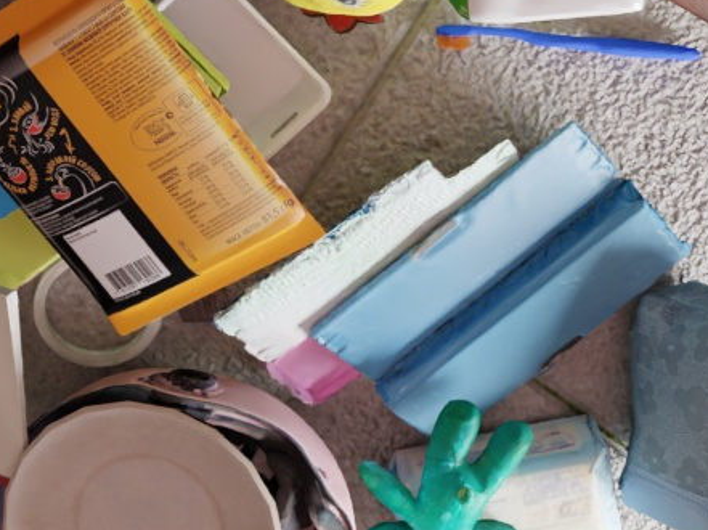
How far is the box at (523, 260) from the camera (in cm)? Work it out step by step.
Edges: (377, 392), (634, 185)
Physical span ≈ 22.8 cm
Apparent span = √((634 - 377)² + (392 - 185)²) = 330 px
Focal length ≈ 1470 px
Depth = focal length · physical span / apparent span = 1470 · 22.8 / 330 = 101.6 cm
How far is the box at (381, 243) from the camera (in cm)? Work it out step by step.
Edges: (247, 354), (516, 148)
Physical span ≈ 23.1 cm
Apparent span = √((516 - 247)² + (354 - 148)²) = 339 px
Depth = focal length · physical span / apparent span = 1470 · 23.1 / 339 = 100.2 cm
